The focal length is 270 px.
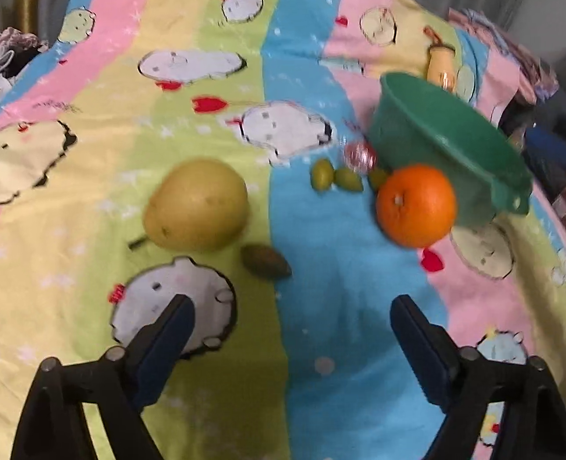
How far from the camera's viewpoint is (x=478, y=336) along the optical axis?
155 millimetres

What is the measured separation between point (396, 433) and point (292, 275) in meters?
0.118

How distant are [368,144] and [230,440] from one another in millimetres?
247

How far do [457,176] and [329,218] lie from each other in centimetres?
11.1

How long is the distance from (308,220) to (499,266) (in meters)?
0.207

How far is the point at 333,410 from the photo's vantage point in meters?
0.116

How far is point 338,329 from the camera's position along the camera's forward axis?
0.483ft

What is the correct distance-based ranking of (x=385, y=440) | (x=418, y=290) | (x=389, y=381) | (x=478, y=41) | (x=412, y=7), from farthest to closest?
(x=478, y=41) → (x=412, y=7) → (x=418, y=290) → (x=389, y=381) → (x=385, y=440)

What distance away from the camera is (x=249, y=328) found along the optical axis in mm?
138

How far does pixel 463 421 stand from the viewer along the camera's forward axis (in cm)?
4.0

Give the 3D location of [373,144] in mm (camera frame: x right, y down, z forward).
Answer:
(91, -87, 252)

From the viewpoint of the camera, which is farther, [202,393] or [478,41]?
[478,41]

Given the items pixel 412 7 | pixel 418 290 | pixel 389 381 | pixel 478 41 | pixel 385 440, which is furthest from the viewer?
pixel 478 41

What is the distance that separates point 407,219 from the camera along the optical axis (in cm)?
17.3

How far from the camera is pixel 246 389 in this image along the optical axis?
0.116m

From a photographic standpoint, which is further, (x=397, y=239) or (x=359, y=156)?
(x=359, y=156)

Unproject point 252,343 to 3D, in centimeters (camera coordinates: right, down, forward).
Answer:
(-1.6, 6.0, 13.2)

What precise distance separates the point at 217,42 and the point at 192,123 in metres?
0.293

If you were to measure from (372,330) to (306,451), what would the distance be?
0.271 feet

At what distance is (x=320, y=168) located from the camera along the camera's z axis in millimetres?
214

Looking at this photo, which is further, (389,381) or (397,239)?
(397,239)

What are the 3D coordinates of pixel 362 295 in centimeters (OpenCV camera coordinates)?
(5.1, 4.3, 16.5)

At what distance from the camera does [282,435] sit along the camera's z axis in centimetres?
10.5
